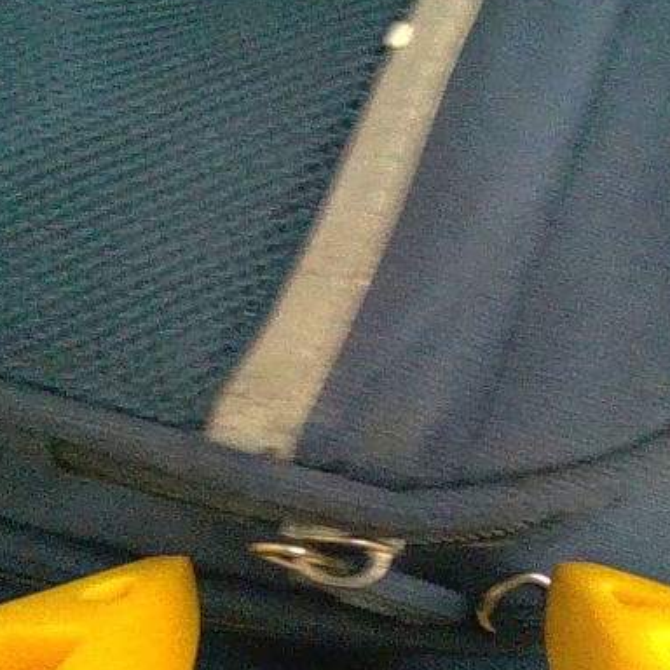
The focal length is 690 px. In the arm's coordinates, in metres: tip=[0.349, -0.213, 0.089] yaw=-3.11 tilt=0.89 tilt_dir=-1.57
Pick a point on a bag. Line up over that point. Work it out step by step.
Bag: pixel (283, 295)
Going straight down, the gripper lands at: (373, 596)
Error right in the picture ≈ -0.011 m
Error up in the picture ≈ 0.031 m
Picture right, in the arm's axes = (cos(yaw), sin(yaw)) = (cos(-3.11), sin(-3.11)) = (-1.000, -0.032)
Picture up, in the arm's axes = (-sin(yaw), cos(yaw)) = (0.032, -1.000)
Move = error right · picture right + error up · picture up = -0.011 · (-1.000, -0.032) + 0.031 · (0.032, -1.000) = (0.012, -0.031) m
Goal = tip + move = (0.349, -0.213) + (0.012, -0.031) = (0.361, -0.244) m
Length of the move = √(0.012² + (-0.031)²) = 0.033 m
Already lined up (within 0.02 m)? 0.033 ≥ 0.02, so no
